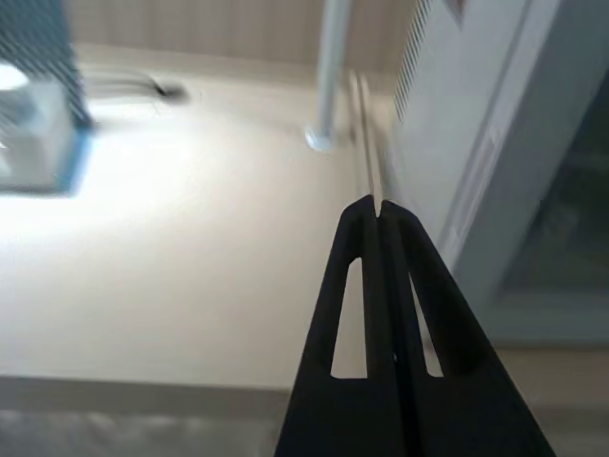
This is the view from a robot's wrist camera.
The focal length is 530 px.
Between the point at (x=154, y=279) and the point at (x=32, y=390), the one that comes first in depth is the point at (x=32, y=390).
In camera coordinates, the point at (x=43, y=405) has a depth of 59.5 centimeters.
Seen from the camera, the point at (x=311, y=241) lies at a depth of 76.3 centimeters.
Measured point to point, the point at (x=32, y=390) and the point at (x=43, y=405) are 2.1 centimeters apart.
The point at (x=82, y=187) is at a depth of 81.0 centimeters.
Measured from the camera, the point at (x=167, y=440) is 90.7 centimeters away.
